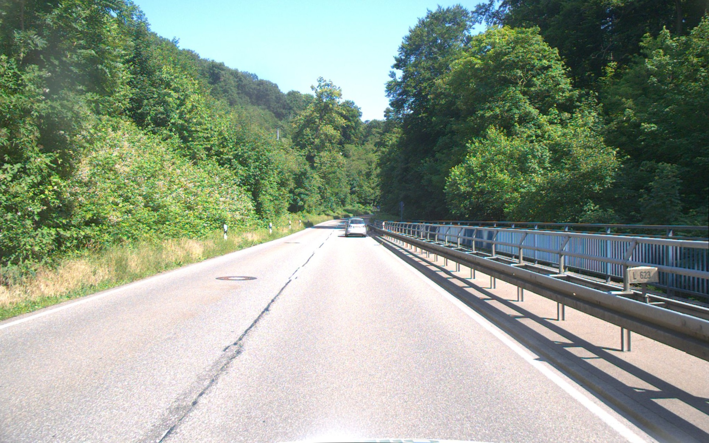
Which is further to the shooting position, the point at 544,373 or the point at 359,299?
the point at 359,299

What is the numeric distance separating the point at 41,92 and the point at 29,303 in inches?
164

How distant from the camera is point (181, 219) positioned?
25994 millimetres

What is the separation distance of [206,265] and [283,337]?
12355 mm

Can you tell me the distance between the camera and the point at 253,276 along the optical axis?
16068 mm

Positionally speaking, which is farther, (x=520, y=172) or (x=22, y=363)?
(x=520, y=172)

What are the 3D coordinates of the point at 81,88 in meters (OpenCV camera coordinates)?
(-5.61, -2.48, 11.98)

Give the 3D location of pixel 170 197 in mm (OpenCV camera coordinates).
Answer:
(-8643, -870, 27137)

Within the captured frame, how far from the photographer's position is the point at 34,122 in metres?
11.3

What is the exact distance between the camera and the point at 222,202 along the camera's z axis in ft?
116

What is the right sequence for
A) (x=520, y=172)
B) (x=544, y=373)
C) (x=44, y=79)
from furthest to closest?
(x=520, y=172) > (x=44, y=79) > (x=544, y=373)

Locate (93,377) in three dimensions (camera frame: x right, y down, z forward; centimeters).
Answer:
(-262, 149, 587)

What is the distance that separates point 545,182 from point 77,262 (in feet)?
76.2

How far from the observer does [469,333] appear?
8207 millimetres

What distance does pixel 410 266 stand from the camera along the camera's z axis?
1953 cm

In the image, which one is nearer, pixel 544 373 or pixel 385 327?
pixel 544 373

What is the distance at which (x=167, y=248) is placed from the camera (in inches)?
759

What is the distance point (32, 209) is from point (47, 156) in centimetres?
110

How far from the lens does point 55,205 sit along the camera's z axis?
12663mm

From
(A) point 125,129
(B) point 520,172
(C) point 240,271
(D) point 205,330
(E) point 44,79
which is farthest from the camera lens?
(B) point 520,172

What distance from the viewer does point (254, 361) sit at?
6.57 metres

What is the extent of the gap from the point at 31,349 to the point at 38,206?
590 centimetres

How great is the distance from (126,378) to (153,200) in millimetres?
17811
